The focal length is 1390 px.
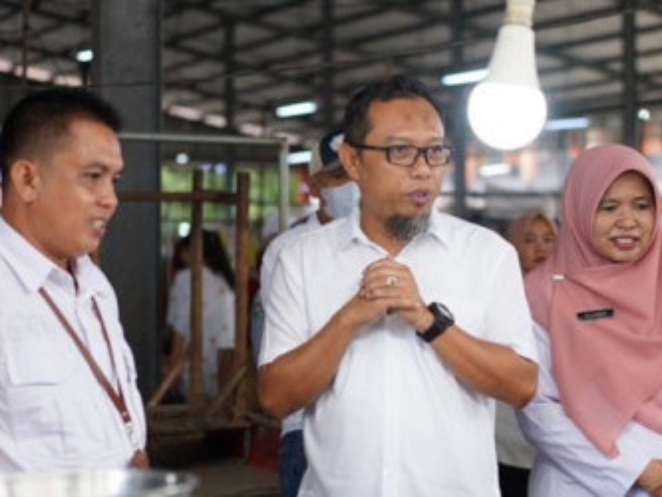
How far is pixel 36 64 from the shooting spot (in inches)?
1193

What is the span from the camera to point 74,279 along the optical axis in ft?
9.13

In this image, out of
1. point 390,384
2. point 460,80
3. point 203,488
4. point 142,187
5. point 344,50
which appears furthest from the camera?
point 344,50

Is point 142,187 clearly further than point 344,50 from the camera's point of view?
No

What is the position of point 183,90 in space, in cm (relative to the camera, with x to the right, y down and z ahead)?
(-322, -349, 3118)

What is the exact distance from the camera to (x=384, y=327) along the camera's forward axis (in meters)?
3.08

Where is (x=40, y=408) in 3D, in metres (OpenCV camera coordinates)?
(-0.52, 0.29, 2.58)

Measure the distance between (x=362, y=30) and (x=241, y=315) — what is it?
60.0ft

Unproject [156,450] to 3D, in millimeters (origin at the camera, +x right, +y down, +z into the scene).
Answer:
(-767, 892, 6299)

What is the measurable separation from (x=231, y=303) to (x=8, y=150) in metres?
6.34

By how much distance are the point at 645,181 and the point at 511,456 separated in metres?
1.77

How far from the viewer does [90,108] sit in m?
2.72

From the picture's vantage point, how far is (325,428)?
3.10 metres

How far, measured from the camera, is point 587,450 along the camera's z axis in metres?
3.32

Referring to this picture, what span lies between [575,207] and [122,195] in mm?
3278

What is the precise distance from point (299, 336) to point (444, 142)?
55cm

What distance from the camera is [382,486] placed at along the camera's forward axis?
9.97 feet

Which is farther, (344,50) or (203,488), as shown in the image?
(344,50)

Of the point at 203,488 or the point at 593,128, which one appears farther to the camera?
the point at 593,128

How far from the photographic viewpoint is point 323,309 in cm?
318

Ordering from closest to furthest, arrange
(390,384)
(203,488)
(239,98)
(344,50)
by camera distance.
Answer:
1. (390,384)
2. (203,488)
3. (344,50)
4. (239,98)

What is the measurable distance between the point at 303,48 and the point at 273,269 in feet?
76.4

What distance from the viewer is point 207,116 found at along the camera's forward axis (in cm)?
3324
